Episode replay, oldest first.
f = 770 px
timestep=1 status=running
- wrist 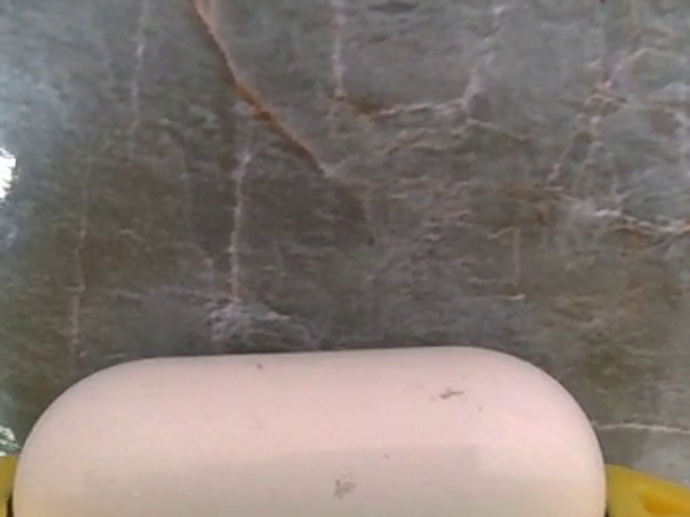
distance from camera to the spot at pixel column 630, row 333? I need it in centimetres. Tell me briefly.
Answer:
Looks like 8.6 centimetres.
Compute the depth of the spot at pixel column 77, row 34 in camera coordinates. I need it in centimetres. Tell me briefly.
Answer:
7.0 centimetres from the camera.
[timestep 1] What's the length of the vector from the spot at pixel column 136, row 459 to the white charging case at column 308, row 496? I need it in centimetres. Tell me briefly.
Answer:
Close to 1.6 centimetres.
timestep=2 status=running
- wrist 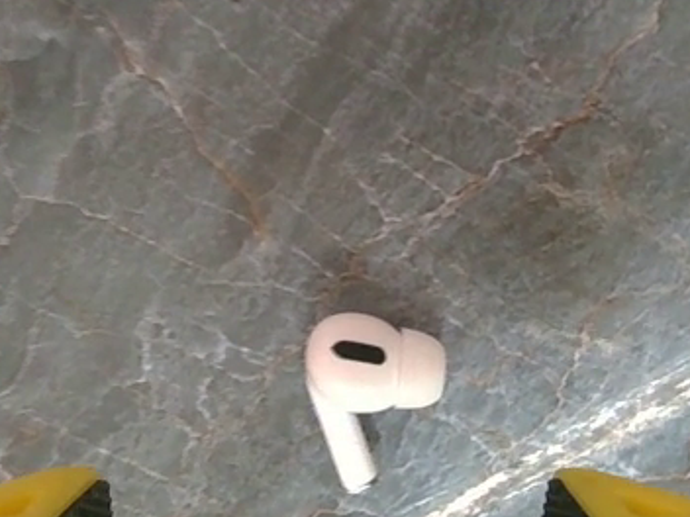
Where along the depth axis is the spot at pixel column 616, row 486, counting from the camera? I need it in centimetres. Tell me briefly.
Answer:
Depth: 8.5 centimetres.
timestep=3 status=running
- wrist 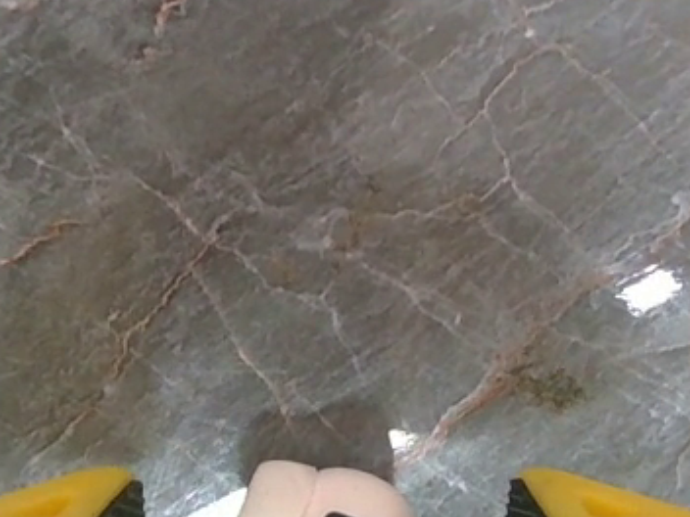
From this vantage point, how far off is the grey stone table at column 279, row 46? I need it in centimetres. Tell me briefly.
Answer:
Roughly 8.7 centimetres from the viewpoint.
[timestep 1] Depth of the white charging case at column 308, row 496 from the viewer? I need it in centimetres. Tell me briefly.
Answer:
7.0 centimetres or so.
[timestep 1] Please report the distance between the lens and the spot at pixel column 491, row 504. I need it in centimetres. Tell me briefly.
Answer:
About 7.1 centimetres.
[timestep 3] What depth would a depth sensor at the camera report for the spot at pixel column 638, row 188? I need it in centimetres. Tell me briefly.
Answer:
The depth is 9.8 centimetres.
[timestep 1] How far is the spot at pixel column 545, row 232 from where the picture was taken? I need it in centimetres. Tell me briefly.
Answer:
That's 8.0 centimetres.
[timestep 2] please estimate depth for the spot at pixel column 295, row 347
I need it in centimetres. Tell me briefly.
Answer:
It's about 13.2 centimetres away.
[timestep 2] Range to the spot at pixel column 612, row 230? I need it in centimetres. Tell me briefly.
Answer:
Around 11.6 centimetres.
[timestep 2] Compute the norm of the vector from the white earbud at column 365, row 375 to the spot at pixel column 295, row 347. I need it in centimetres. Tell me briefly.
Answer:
That's roughly 2.0 centimetres.
